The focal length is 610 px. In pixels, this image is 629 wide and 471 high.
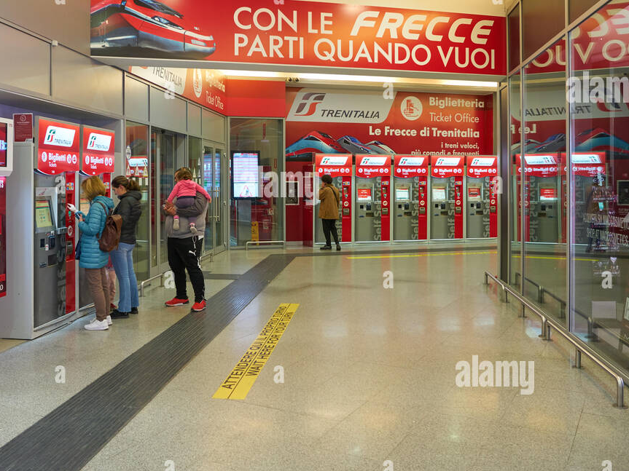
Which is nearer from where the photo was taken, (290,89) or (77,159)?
(77,159)

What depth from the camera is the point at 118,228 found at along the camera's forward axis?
5900mm

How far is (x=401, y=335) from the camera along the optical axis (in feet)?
18.8

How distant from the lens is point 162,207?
29.9 feet

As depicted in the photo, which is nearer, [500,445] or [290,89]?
[500,445]

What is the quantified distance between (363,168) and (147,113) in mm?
6468

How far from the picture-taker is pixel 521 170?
6.94 metres

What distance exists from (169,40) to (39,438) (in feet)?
14.6

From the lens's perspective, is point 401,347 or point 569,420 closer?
point 569,420

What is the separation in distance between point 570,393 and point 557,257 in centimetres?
205

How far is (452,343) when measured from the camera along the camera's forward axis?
547 cm

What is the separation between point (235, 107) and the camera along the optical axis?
42.7 ft

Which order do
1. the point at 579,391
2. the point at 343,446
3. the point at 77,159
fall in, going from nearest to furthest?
the point at 343,446, the point at 579,391, the point at 77,159

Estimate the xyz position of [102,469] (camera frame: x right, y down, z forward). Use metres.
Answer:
(-1.04, 1.14, 2.96)

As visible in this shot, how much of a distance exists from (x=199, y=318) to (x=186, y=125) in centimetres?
461

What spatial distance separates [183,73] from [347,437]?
753 cm

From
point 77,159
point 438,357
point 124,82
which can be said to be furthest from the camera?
point 124,82

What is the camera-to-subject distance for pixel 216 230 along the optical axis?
1237 centimetres

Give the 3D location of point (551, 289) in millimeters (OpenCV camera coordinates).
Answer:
(2395, 544, 6382)

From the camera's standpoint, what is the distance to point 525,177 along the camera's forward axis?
680 cm

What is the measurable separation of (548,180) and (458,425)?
3.33 metres

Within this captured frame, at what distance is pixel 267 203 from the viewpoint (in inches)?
532

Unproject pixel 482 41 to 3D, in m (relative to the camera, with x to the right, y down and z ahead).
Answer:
(1.99, -2.31, 7.32)
